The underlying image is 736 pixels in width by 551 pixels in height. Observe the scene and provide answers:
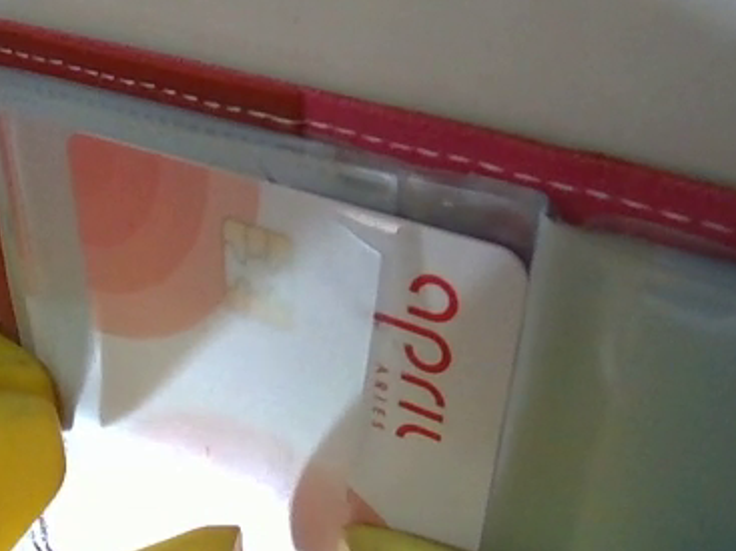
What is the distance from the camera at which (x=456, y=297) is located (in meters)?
0.073

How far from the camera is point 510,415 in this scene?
7.4 cm

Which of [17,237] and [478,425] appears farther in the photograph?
[17,237]

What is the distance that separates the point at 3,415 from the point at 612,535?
7.5cm

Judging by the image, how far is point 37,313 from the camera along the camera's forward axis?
10.8 cm

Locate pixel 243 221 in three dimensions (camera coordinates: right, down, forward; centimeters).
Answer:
(-1.3, -0.6, 8.2)

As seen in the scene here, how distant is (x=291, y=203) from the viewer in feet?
0.255

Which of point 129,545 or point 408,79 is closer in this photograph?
point 408,79

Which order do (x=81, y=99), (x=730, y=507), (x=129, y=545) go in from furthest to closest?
(x=129, y=545) → (x=81, y=99) → (x=730, y=507)

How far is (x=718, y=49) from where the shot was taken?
0.184 ft

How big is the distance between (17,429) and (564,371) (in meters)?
0.072

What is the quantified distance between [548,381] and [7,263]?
0.076 m

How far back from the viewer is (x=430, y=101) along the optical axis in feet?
0.227

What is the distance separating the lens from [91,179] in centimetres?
9.1

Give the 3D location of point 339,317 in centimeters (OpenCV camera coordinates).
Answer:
(-0.3, 0.4, 8.0)

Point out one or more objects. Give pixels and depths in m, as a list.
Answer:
- orange-and-white credit card (309,345): 0.084 m
- card holder (131,83): 0.084 m

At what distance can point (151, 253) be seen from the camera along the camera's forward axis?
0.297 ft
